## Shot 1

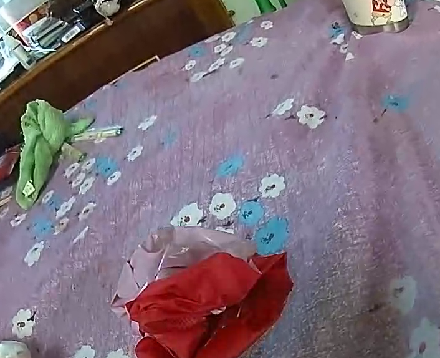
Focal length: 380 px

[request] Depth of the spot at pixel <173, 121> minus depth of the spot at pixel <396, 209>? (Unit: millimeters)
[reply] 195 mm.
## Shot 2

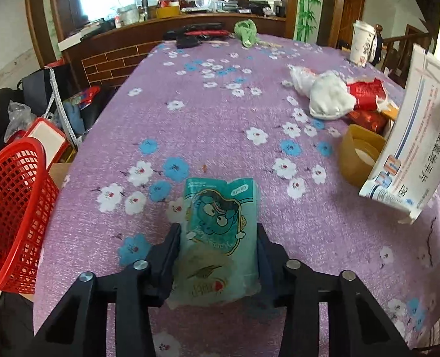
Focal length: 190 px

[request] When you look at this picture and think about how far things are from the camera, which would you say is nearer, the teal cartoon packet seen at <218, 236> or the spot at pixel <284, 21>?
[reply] The teal cartoon packet seen at <218, 236>.
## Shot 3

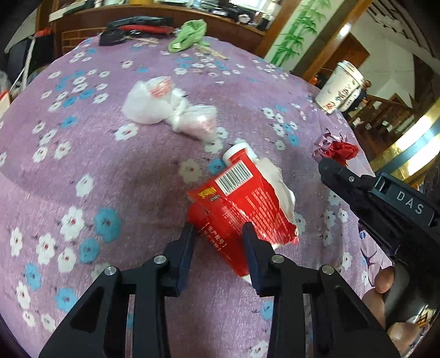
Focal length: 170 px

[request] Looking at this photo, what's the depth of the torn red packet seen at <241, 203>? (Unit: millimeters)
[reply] 121 mm.
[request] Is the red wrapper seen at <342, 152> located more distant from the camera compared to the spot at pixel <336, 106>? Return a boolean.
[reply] False
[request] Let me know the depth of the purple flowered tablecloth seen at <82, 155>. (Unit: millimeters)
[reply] 120 mm.
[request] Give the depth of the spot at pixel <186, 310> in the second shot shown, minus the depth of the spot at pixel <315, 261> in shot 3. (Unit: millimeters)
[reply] -60 mm.
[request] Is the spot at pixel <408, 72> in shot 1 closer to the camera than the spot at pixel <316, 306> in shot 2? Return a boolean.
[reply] False
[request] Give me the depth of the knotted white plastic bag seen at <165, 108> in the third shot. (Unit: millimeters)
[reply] 144 mm.
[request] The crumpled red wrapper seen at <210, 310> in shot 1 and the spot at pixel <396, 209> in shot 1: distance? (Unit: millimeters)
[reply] 139 mm.
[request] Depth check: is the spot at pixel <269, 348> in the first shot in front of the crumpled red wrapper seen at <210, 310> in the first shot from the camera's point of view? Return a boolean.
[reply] False
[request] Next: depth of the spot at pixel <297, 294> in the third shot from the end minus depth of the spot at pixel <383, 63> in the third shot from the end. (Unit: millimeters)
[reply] -126 mm.
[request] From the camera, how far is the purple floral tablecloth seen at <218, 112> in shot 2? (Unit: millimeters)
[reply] 217 mm.
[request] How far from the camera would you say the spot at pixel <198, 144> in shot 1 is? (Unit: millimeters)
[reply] 333 mm.
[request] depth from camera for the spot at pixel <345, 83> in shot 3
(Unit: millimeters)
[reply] 308 mm.
